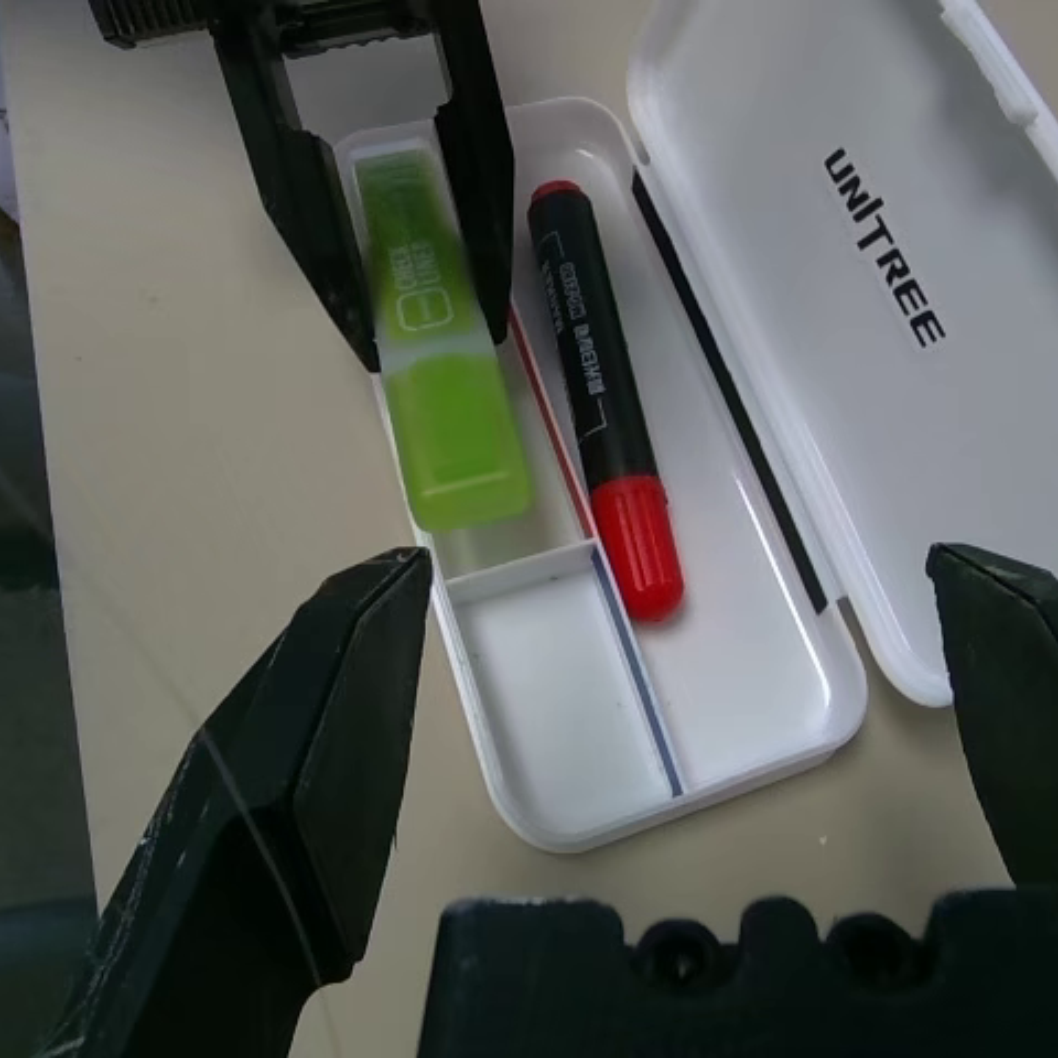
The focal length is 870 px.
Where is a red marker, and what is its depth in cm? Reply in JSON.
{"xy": [609, 422], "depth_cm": 21.2}
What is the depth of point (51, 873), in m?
0.853
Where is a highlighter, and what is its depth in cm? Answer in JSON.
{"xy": [441, 375], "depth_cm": 18.9}
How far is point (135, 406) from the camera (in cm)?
22.0
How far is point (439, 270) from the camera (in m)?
0.202
